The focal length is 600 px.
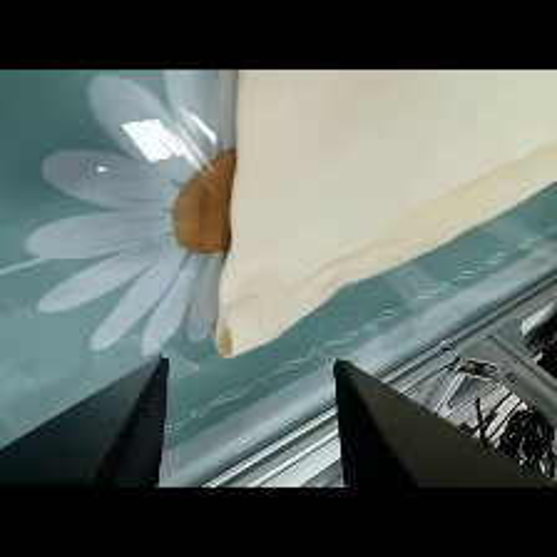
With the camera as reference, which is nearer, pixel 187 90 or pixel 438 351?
pixel 187 90

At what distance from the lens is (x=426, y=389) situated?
444mm

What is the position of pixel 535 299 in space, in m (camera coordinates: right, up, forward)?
(0.222, -0.009, 0.479)

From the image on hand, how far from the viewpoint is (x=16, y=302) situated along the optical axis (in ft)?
0.524

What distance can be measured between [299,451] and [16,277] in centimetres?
25.8

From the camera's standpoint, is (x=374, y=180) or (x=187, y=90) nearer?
(x=187, y=90)

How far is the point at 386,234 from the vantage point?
26.4cm

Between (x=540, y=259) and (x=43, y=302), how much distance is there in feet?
1.293

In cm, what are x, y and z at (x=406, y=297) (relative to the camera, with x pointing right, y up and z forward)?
(8.1, -0.5, 32.8)

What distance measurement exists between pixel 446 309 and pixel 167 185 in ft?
0.876

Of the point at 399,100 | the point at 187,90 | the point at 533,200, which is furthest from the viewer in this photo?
the point at 533,200

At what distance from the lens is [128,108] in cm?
14.2

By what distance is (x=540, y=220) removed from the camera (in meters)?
0.388

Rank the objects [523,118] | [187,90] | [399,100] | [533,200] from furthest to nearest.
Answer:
[533,200]
[523,118]
[399,100]
[187,90]

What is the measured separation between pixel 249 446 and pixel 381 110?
0.659 ft

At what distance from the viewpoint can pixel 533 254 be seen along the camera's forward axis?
0.428 metres

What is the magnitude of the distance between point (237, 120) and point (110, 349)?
0.279ft

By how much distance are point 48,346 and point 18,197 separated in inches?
2.16

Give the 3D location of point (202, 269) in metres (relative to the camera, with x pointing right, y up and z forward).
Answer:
(-0.019, 0.006, 0.200)

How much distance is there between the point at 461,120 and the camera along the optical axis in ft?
0.782

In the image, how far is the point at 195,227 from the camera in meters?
0.183

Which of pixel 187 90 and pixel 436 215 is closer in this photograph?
pixel 187 90

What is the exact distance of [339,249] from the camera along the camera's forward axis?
9.69 inches
